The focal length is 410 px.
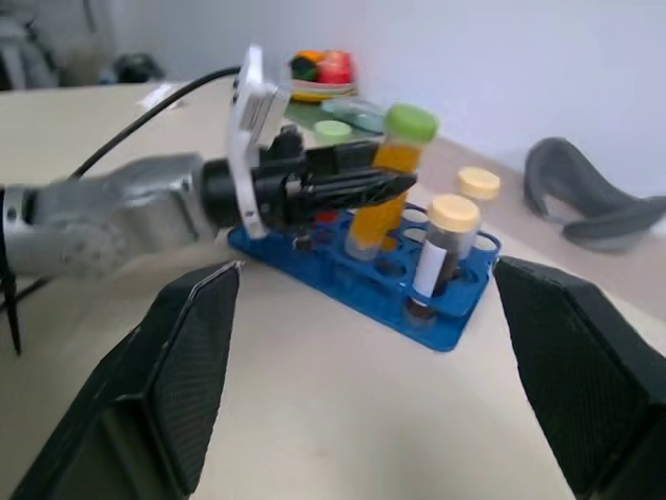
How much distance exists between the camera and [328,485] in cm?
23.6

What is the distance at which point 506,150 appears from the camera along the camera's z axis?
0.659m

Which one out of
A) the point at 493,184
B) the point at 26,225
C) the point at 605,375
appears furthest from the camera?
the point at 493,184

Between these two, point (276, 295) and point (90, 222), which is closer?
point (90, 222)

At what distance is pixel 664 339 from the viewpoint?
0.371m

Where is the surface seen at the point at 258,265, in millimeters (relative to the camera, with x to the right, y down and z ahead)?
(-64, 13, 389)

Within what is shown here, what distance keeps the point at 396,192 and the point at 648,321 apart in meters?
0.301

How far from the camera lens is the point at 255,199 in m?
0.270

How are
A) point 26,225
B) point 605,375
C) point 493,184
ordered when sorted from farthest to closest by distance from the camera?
point 493,184
point 26,225
point 605,375

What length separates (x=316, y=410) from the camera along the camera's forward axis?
274mm

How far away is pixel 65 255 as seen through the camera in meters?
0.252

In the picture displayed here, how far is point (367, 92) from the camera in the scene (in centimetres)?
83.7

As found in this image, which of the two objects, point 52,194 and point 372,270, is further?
point 372,270

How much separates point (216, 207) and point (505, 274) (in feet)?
0.711

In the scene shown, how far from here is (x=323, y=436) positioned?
0.260m

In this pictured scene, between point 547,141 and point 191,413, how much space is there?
1.967ft

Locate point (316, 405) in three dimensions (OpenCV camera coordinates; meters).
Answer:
(-0.007, 0.104, 0.277)

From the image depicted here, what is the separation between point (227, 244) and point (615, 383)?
37.6 cm

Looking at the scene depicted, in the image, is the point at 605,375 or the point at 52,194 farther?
the point at 52,194

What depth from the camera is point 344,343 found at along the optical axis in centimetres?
32.6

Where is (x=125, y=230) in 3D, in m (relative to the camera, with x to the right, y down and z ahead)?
(-0.128, -0.013, 0.260)

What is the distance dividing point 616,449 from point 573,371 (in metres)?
0.013
